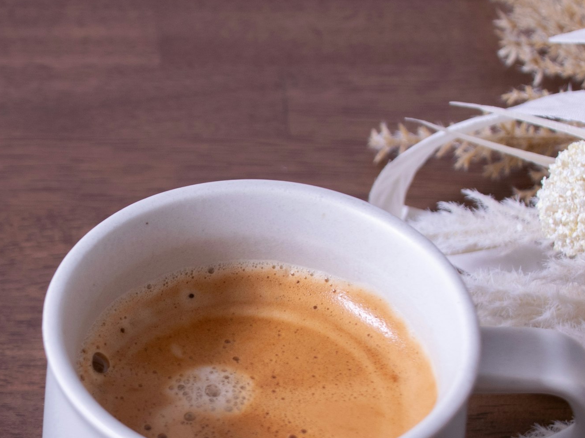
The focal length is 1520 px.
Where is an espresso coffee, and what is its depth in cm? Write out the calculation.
Location: (259, 365)
Edge pixels: (82, 351), (435, 382)
Apparent size = √((435 - 82)² + (382 - 351)²) = 354 px
True size ≈ 7.7 cm
Depth = focal length · true size / apparent size = 1520 · 7.7 / 354 = 33.1 cm
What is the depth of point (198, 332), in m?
0.341
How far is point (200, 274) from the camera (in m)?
0.343
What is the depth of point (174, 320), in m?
0.340
